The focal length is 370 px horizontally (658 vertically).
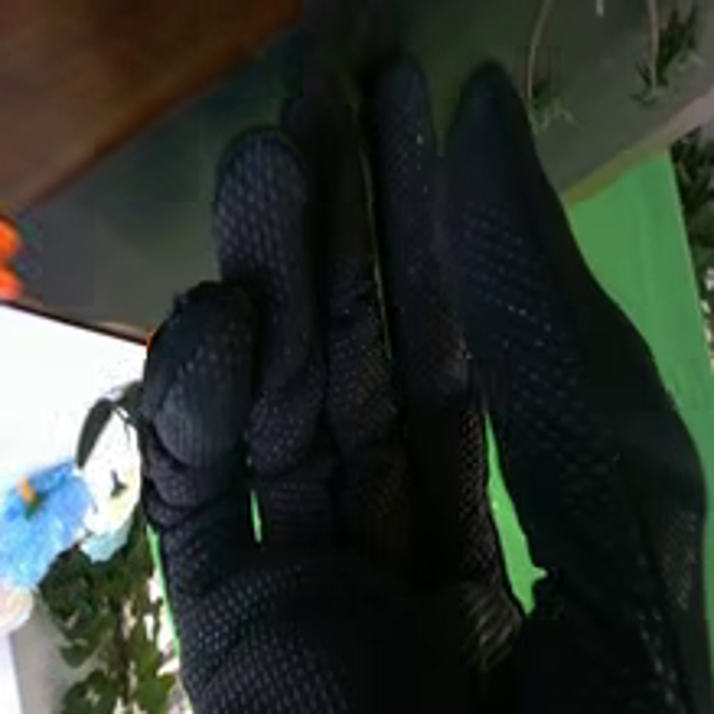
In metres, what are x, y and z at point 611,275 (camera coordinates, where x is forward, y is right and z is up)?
(1.312, 0.916, 0.165)

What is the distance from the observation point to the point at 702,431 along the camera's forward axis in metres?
1.22

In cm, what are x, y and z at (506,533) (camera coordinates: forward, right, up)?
(131.4, 53.8, -35.5)

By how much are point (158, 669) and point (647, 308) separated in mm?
3094

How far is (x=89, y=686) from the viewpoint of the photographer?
236.6 cm

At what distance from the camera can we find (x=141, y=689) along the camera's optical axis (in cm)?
254.7

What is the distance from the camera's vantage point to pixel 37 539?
0.21 metres

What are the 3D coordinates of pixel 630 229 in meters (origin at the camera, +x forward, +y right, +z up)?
(1.262, 0.950, 0.249)

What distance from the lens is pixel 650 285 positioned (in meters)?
1.25

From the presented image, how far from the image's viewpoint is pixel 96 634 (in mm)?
2421

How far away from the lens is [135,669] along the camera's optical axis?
2.56 metres

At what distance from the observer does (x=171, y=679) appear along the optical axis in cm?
265.3

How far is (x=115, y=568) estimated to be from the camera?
98.11 inches
